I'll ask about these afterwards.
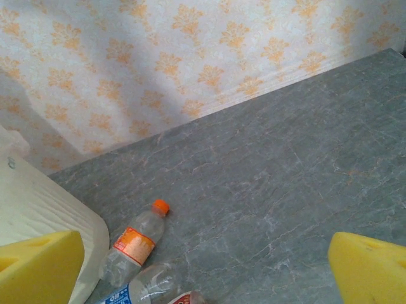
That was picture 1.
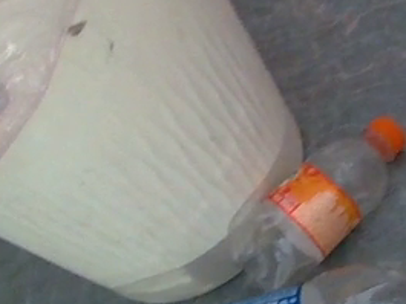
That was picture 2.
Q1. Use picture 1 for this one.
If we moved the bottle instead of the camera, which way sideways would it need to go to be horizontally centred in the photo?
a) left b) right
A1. b) right

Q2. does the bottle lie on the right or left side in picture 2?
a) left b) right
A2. b) right

